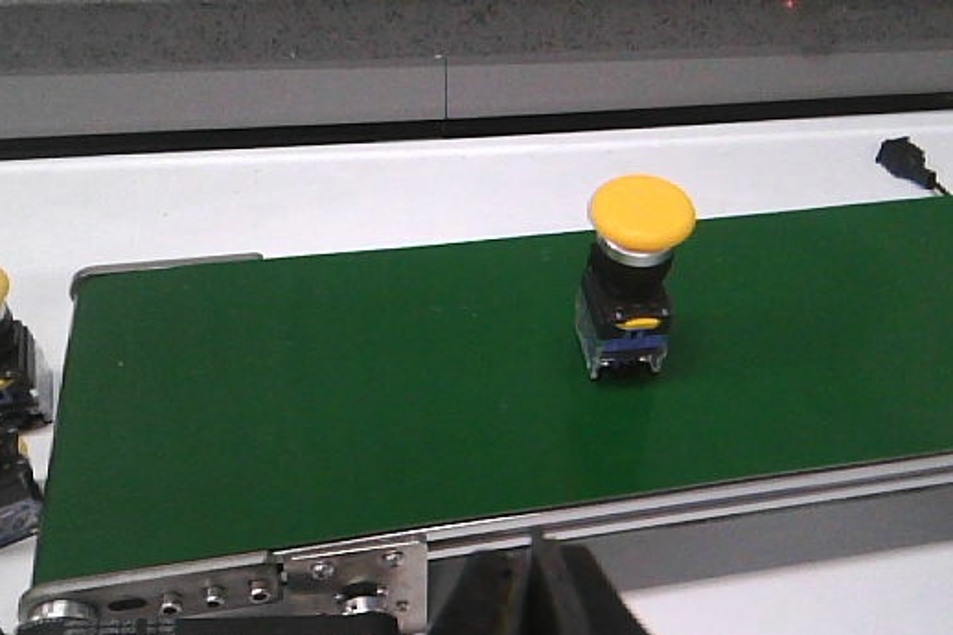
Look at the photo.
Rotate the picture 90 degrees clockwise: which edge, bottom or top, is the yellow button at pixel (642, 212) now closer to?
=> Bottom
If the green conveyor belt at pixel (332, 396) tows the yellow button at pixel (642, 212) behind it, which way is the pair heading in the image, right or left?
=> Left
